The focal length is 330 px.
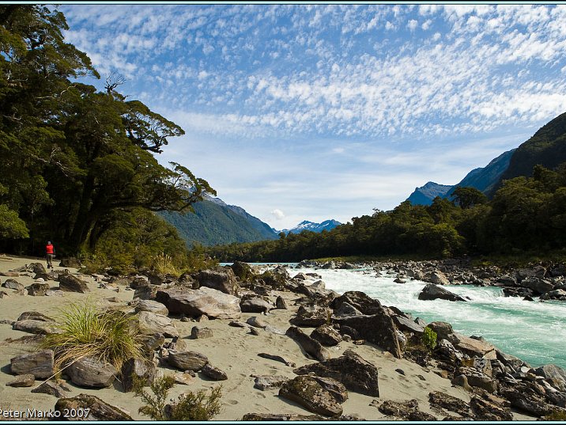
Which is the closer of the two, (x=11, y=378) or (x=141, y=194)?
(x=11, y=378)

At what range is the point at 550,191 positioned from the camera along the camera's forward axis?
53072mm

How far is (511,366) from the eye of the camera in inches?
321

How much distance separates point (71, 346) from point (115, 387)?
969 mm

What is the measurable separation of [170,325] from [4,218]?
480 inches

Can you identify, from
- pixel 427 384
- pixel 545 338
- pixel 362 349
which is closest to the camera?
pixel 427 384

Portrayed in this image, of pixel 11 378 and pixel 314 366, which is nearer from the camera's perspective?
pixel 11 378

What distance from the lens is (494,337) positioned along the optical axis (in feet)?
38.3

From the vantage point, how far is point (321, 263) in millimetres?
61539

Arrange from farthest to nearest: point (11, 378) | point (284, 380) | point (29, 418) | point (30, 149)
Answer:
point (30, 149)
point (284, 380)
point (11, 378)
point (29, 418)

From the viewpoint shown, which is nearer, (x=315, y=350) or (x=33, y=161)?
(x=315, y=350)

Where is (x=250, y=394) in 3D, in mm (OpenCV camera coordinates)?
(-446, 2491, 4530)

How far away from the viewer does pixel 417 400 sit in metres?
5.24

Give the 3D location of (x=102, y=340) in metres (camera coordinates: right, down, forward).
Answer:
(-2.60, 1.85, 4.81)

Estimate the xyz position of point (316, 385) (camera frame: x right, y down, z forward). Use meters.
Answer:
(0.47, 2.39, 4.57)

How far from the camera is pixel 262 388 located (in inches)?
186

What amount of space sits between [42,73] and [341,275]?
30.2m

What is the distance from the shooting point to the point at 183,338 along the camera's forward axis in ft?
21.4

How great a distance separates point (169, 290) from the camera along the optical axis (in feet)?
29.2

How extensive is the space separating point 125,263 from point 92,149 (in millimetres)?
13068

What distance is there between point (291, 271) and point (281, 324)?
115 feet

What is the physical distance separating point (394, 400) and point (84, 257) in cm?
2301

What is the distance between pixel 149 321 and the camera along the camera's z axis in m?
6.40
